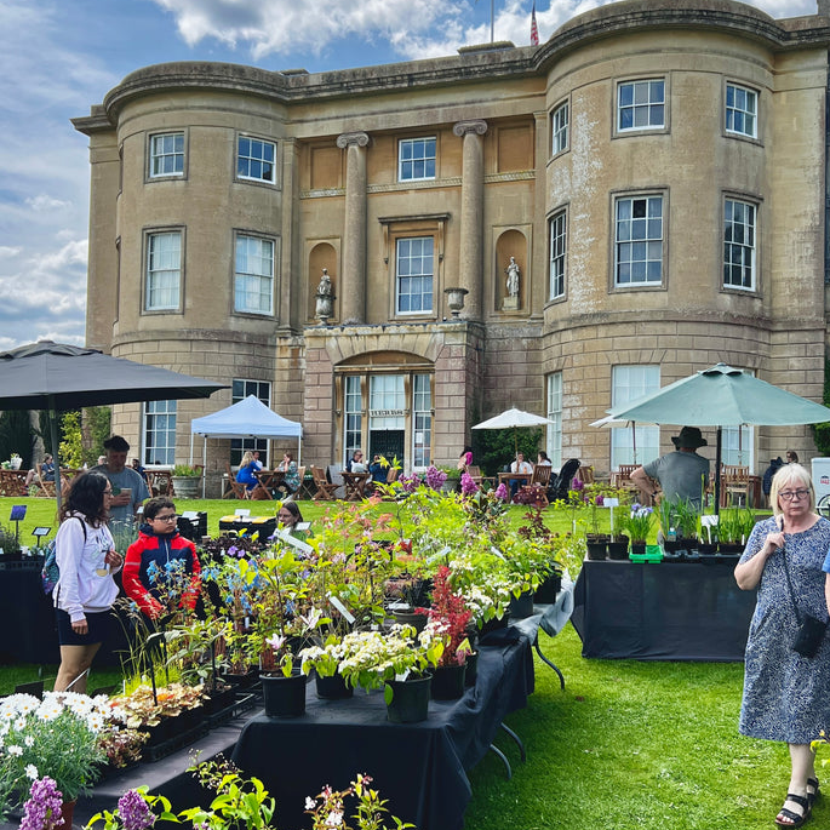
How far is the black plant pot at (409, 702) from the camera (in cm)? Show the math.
Opposite edges: (409, 678), (409, 723)
Actual span ~ 18.0 cm
Span in the image = 723 - 678 = 45 px
Focal length ~ 910 px
Distance from the camera = focal length * actual span / span in the image = 910 * 18.0 / 45 = 364.0 cm
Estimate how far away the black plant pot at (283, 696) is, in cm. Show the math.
Opposite edges: (260, 681), (307, 681)
Actual span ~ 19.4 cm
Span in the image = 307 - 260 = 47 px
Distance from the camera = focal length * actual span / span in the image = 910 * 19.4 / 47 = 375.6 cm
